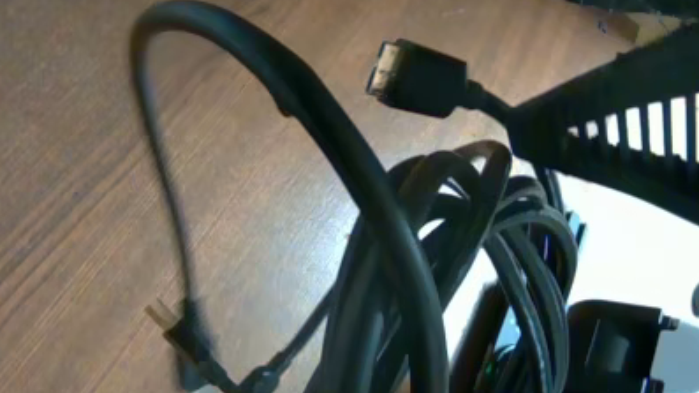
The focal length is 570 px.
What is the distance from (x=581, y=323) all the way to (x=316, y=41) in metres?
0.335

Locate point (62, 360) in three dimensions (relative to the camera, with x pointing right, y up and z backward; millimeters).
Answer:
(-185, -106, -363)

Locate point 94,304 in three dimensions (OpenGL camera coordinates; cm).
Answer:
(-17.2, -7.3, -38.2)

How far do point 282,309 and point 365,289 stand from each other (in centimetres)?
36.0

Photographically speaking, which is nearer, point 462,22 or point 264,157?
point 264,157

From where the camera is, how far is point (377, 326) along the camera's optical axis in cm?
9.0

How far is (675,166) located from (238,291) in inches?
13.48

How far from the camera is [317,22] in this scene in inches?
21.51

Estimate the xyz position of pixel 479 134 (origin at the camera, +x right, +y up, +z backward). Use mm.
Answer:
(134, 63, -591)

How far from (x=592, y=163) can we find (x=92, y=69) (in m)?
0.397

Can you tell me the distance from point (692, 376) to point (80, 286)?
391mm

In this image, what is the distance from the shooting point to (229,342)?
0.412 metres

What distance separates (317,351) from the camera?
0.436m

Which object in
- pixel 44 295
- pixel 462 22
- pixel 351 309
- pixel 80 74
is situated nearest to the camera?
pixel 351 309

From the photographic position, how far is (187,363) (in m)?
0.395

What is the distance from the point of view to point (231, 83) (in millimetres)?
484

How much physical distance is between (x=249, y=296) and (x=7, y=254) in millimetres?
163

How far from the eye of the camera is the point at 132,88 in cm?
44.6

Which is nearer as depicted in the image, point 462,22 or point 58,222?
point 58,222

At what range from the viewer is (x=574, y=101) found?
13.9cm

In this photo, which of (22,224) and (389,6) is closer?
(22,224)

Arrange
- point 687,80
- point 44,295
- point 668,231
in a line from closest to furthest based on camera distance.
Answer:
point 687,80 → point 44,295 → point 668,231

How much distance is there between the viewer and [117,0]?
0.465 metres
